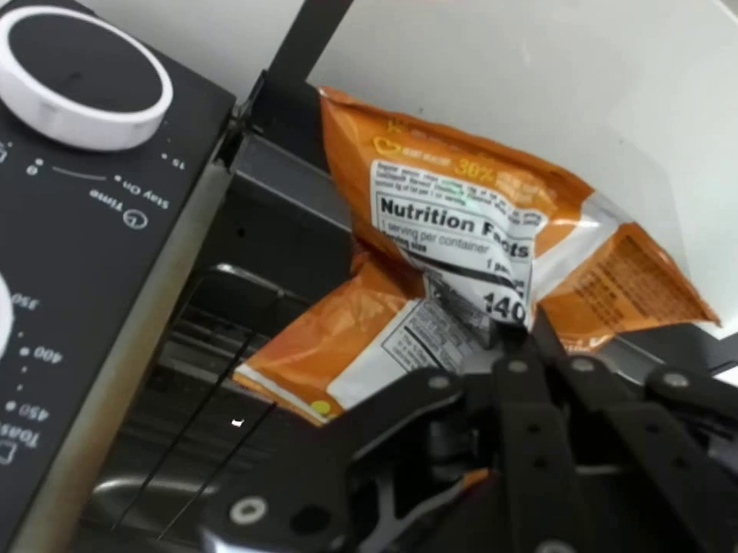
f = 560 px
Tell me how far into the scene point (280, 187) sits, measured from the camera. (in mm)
215
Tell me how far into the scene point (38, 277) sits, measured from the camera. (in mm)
140
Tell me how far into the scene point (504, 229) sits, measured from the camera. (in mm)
146
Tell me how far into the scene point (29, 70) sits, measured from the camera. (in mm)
149
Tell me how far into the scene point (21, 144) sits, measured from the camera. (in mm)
157
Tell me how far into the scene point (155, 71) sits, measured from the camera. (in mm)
175
